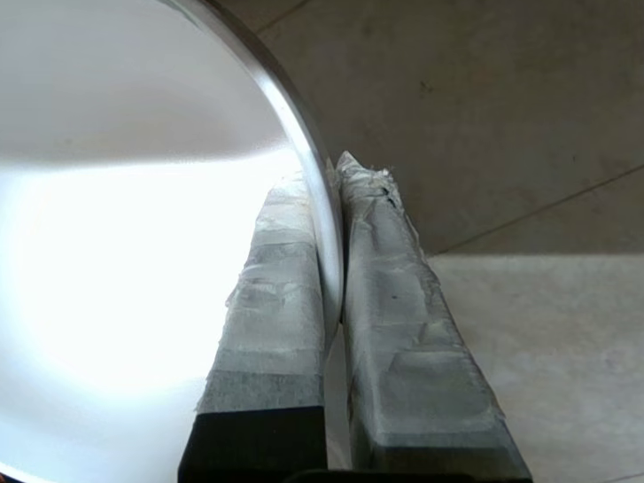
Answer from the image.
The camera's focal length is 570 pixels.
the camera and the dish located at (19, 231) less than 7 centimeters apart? No
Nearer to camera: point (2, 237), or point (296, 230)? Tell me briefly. I'd say point (296, 230).
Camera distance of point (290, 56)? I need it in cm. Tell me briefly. It's about 68 centimeters away.
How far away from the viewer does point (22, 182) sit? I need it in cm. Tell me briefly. Roughly 15 centimeters from the viewpoint.
